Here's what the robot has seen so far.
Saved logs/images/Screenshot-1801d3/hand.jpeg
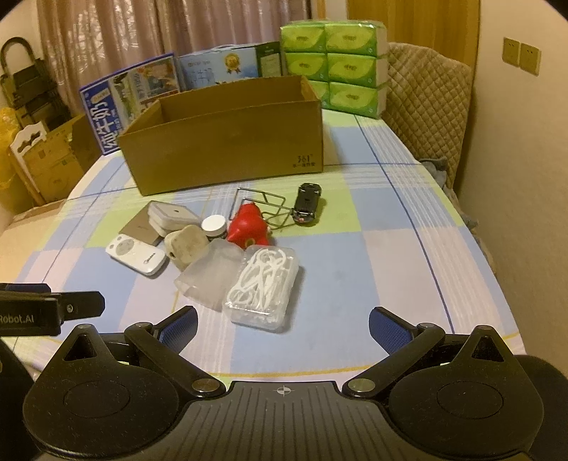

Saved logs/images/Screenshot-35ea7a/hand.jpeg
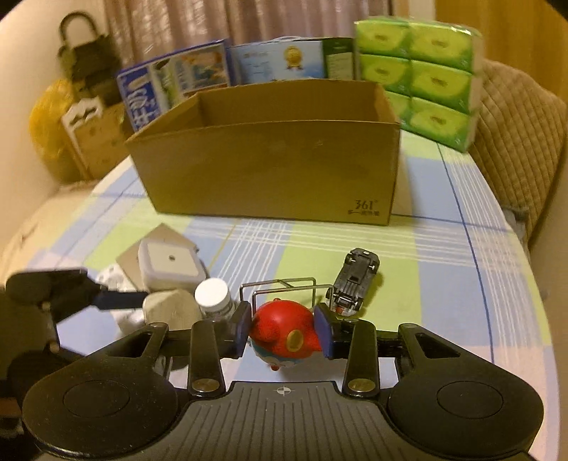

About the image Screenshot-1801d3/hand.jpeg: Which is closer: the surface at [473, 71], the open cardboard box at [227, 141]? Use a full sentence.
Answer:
Between the open cardboard box at [227, 141] and the surface at [473, 71], the nearer to the camera turns out to be the open cardboard box at [227, 141].
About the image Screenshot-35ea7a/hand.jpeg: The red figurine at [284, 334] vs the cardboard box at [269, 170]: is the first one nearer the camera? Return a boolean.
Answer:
true
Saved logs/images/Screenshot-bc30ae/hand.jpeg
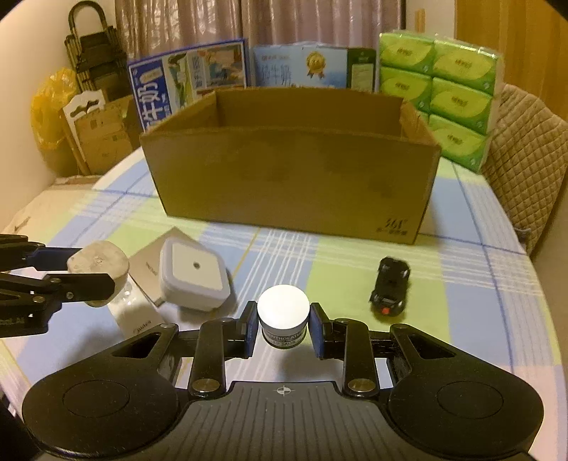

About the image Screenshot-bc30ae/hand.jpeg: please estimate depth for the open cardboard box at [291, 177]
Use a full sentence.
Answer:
Looking through the camera, the open cardboard box at [291, 177] is about 26.5 cm away.
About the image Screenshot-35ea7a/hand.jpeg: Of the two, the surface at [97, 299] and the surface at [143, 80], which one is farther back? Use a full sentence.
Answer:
For the surface at [97, 299] versus the surface at [143, 80], the deeper object is the surface at [143, 80].
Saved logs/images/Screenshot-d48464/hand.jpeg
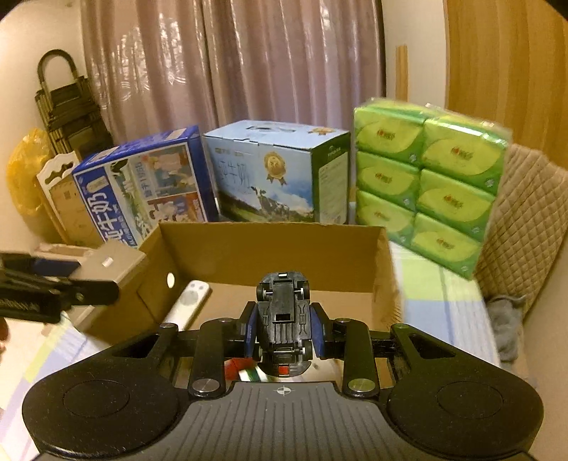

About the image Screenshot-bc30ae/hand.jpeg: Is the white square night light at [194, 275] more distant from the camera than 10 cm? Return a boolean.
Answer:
true
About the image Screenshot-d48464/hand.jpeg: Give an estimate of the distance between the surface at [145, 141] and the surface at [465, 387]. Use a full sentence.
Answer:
Between the surface at [145, 141] and the surface at [465, 387], the distance is 55.7 cm.
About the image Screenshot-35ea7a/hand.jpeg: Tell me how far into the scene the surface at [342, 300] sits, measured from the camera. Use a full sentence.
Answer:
The distance between the lens and the surface at [342, 300] is 22.3 cm.
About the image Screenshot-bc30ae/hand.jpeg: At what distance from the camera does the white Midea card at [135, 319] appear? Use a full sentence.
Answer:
From the look of it, the white Midea card at [135, 319] is 21.7 cm from the camera.
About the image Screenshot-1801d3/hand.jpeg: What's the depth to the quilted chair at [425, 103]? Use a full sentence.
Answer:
From the look of it, the quilted chair at [425, 103] is 68.5 cm from the camera.
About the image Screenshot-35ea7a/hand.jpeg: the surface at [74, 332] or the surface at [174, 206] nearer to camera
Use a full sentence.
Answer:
Of the surface at [74, 332] and the surface at [174, 206], the one in front from the camera's view is the surface at [74, 332].
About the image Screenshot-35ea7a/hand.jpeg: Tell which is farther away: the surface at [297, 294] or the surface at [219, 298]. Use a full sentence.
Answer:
Between the surface at [219, 298] and the surface at [297, 294], the one that lies farther from the camera is the surface at [297, 294].
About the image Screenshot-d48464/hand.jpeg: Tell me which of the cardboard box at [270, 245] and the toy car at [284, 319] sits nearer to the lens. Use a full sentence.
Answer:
Of the cardboard box at [270, 245] and the toy car at [284, 319], nearest the camera position is the toy car.
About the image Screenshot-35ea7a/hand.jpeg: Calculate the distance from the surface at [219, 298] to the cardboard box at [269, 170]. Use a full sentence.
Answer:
The Euclidean distance from the surface at [219, 298] to the cardboard box at [269, 170] measures 14.5 cm.
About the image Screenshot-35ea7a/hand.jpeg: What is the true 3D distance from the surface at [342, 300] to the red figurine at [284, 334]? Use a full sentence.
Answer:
The distance separating the surface at [342, 300] and the red figurine at [284, 334] is roughly 10.7 cm.
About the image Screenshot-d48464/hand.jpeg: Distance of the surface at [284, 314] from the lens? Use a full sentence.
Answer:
Along the camera's viewing axis, the surface at [284, 314] is 12.7 cm out.
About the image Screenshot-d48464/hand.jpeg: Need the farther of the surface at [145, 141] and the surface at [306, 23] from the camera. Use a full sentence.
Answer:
Depth comparison of the surface at [145, 141] and the surface at [306, 23]: the farther is the surface at [306, 23].
